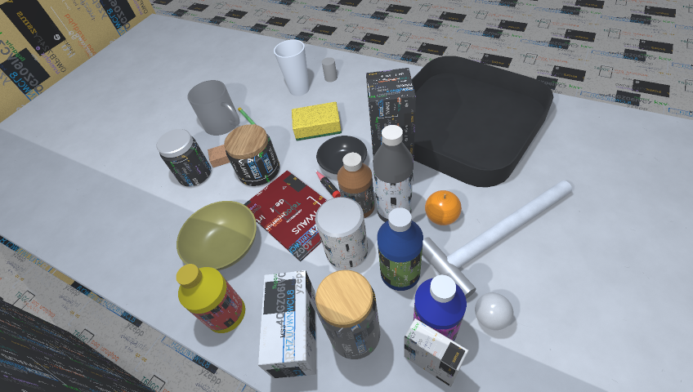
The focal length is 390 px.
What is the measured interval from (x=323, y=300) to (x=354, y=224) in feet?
0.455

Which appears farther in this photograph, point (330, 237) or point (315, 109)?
point (315, 109)

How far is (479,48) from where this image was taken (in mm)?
2168

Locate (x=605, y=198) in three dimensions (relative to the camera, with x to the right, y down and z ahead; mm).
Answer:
(452, 4, 681)

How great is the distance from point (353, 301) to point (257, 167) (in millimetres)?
376

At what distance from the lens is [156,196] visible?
803 millimetres

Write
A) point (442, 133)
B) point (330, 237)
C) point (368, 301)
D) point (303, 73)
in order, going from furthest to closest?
point (303, 73) → point (442, 133) → point (330, 237) → point (368, 301)

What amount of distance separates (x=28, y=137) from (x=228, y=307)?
799mm

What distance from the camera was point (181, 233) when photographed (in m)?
0.688

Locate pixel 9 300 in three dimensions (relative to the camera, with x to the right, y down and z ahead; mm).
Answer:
(-1322, 409, 1529)

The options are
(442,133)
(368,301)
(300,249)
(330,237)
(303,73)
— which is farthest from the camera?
(303,73)

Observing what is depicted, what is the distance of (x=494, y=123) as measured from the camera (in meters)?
0.815

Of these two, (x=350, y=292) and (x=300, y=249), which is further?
(x=300, y=249)

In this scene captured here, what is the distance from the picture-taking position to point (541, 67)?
6.600ft

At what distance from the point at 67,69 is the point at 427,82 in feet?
3.357

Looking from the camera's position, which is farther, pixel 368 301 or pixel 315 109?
pixel 315 109

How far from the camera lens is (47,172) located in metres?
0.885

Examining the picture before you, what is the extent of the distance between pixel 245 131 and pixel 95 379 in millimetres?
640

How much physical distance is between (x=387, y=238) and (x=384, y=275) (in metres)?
0.100

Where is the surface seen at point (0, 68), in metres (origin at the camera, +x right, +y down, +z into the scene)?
(-0.876, -0.324, 0.987)

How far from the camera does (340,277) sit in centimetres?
48.7

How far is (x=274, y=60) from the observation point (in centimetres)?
105.5

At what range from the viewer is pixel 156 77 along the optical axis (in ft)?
3.509
